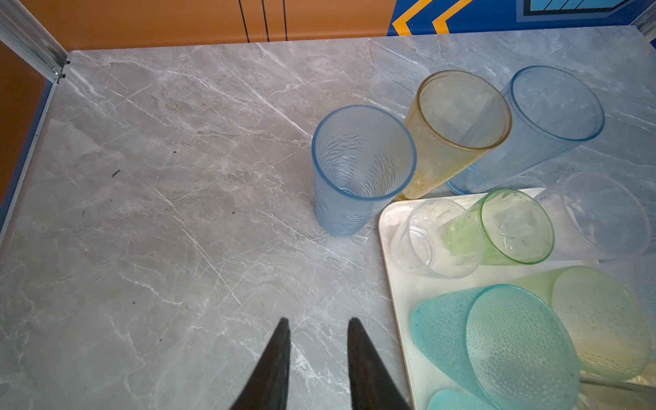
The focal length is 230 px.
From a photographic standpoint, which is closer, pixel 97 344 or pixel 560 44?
pixel 97 344

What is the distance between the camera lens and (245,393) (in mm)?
61

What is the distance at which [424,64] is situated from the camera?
0.418m

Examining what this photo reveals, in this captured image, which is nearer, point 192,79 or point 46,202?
point 46,202

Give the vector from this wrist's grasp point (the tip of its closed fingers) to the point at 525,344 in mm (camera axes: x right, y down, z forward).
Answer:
(143, 42, 65)

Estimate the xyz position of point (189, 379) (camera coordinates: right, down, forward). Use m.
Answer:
(-0.135, 0.174, 0.239)

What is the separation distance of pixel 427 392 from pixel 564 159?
38.5 centimetres

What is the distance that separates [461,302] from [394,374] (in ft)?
0.419

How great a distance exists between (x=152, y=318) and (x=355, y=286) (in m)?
0.231

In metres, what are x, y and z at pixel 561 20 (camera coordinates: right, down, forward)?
(0.518, -0.360, 0.491)

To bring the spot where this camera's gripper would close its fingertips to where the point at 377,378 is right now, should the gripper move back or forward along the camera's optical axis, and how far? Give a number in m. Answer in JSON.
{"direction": "back", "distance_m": 0.030}

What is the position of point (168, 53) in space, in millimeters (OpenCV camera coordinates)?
(-261, -237, 397)

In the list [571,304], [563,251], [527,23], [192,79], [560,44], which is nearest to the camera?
[571,304]

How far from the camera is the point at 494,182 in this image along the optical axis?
0.277m

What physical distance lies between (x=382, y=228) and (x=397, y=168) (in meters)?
0.111

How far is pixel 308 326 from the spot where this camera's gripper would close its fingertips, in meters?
0.186

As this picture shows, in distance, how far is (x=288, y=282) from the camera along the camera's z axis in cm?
27.6

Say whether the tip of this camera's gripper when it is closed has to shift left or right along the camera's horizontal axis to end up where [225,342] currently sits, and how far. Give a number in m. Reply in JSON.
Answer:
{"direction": "left", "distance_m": 0.103}

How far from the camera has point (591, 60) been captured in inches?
17.50

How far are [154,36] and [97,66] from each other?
104 mm

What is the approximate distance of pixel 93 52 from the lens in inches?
15.37

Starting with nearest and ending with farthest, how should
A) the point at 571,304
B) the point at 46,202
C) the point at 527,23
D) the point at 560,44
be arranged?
the point at 571,304
the point at 46,202
the point at 560,44
the point at 527,23

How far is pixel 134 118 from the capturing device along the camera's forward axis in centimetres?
34.8

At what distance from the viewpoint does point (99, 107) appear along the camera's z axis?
1.154 feet

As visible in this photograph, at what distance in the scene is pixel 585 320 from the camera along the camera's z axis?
0.180 meters

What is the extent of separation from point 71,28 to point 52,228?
0.330 metres

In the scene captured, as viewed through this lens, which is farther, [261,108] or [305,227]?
[261,108]
